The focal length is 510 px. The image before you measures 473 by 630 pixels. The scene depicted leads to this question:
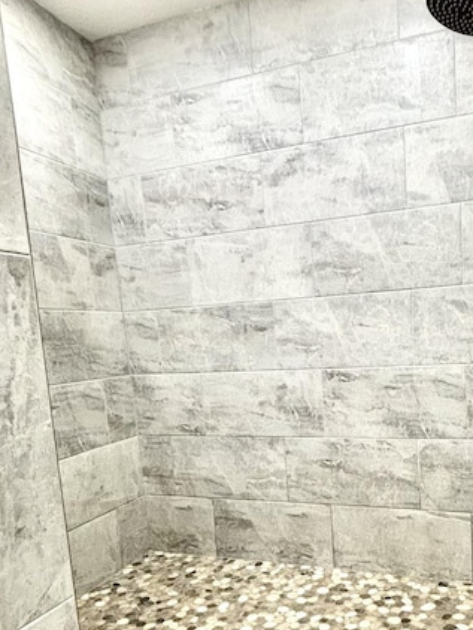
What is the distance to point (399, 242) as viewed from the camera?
1942 mm

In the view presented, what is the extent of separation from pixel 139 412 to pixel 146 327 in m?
0.41

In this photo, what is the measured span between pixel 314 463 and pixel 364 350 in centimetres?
54

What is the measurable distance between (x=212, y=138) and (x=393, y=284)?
1.00 m

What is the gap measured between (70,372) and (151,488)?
695 mm

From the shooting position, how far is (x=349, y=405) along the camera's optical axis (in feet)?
6.60

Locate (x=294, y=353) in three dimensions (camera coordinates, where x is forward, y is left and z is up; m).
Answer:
(2.14, -0.26, -0.18)

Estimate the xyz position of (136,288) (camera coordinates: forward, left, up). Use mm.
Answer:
(2541, 437, 90)

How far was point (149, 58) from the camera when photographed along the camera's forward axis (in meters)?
2.51

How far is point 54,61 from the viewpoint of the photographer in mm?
2435

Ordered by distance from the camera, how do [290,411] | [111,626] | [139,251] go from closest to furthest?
1. [111,626]
2. [290,411]
3. [139,251]

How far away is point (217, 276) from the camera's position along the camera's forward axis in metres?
2.33

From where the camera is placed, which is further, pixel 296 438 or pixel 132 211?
pixel 132 211

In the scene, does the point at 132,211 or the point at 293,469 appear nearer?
the point at 293,469

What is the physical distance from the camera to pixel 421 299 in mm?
1887

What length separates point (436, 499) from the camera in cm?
180

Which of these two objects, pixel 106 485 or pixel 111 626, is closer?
pixel 111 626

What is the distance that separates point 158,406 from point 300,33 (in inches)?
66.1

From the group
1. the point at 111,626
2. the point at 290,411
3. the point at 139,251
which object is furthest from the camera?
the point at 139,251

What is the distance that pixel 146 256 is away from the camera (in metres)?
2.52

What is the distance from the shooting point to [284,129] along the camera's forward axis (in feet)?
7.19

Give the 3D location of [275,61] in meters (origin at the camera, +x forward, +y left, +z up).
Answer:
(2.22, -0.18, 0.98)

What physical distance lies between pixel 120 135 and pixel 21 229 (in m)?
1.73
